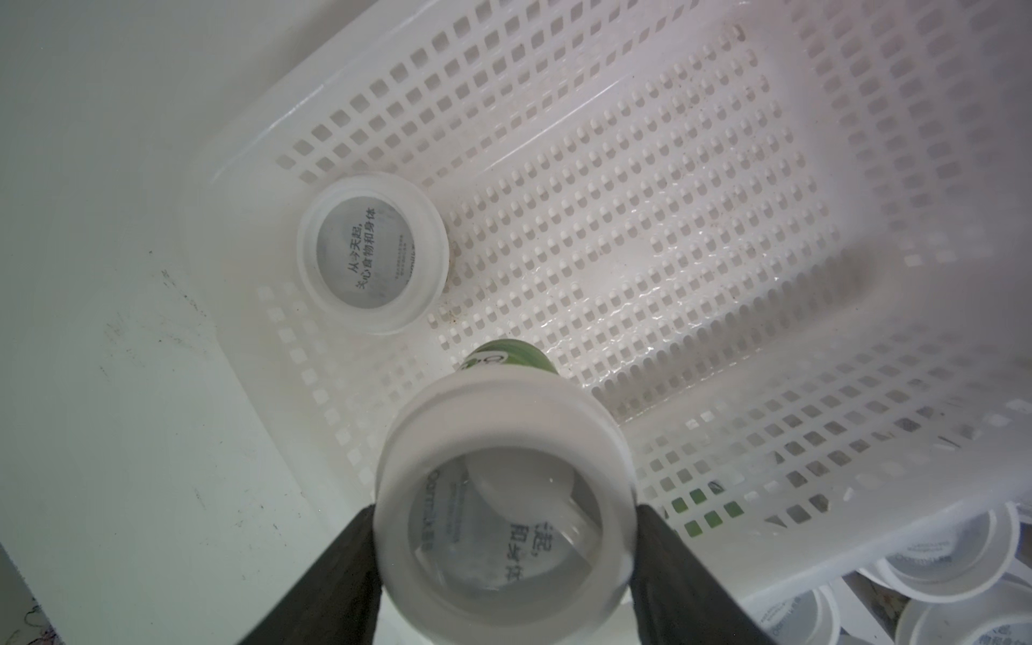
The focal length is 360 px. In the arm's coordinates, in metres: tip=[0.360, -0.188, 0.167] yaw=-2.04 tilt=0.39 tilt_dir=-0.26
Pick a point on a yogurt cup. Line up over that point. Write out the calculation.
Yogurt cup: at (553, 540)
Spot straight below the gripper: (509, 522)
Error right in the picture ~ 0.012 m
Error up in the picture ~ -0.001 m
Picture right, in the arm's axes = (cos(yaw), sin(yaw)) = (cos(-2.04), sin(-2.04)) = (-0.452, -0.892)
Picture up, in the arm's axes = (-sin(yaw), cos(yaw)) = (0.892, -0.452)
Move = error right * picture right + error up * picture up = 0.012 * (-0.452, -0.892) + (-0.001) * (0.892, -0.452) = (-0.006, -0.010) m
Target = tip + move = (0.360, -0.188) + (-0.006, -0.010) = (0.354, -0.198) m
Distance to move = sqrt((-0.006)**2 + (-0.010)**2) = 0.012 m
Already lined up (within 0.02 m)? 0.012 < 0.02, so yes
